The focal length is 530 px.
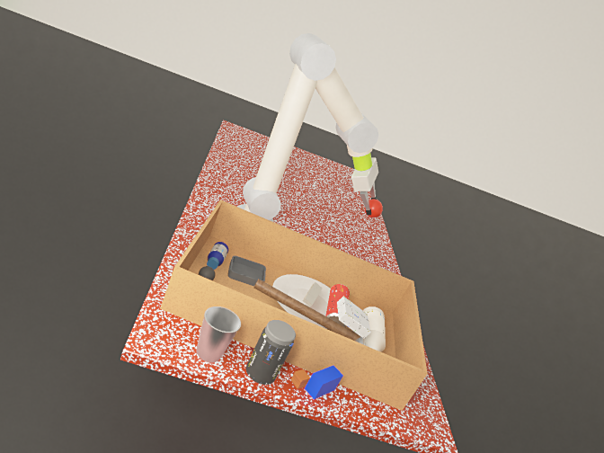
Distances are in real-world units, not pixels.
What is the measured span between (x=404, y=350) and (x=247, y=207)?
2.134ft

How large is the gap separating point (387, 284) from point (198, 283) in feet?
2.024

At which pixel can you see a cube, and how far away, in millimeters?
[300,378], 1143 millimeters

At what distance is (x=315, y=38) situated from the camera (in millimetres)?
1444

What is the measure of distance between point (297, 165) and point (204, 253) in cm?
98.2

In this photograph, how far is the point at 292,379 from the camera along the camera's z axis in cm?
116.2

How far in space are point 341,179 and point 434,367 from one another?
107.8 centimetres

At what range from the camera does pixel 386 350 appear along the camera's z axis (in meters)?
1.404

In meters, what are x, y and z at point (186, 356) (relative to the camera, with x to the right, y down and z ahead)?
(-0.243, 0.273, 1.099)

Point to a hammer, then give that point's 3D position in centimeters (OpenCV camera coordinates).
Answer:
(307, 311), at (1.4, 20.5, 128.1)

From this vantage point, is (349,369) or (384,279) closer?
(349,369)

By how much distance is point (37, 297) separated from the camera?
2.023 meters

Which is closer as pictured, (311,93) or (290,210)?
(311,93)

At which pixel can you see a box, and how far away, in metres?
(353, 317), 1.274 metres

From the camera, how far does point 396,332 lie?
146.8 centimetres

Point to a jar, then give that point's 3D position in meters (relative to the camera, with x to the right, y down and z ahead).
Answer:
(270, 351), at (-0.063, 0.254, 1.072)

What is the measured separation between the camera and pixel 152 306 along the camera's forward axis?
3.892 feet

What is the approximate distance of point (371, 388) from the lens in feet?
3.983

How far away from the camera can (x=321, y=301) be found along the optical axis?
4.828ft

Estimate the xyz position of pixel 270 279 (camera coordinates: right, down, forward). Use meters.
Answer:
(-0.087, 0.147, 1.475)
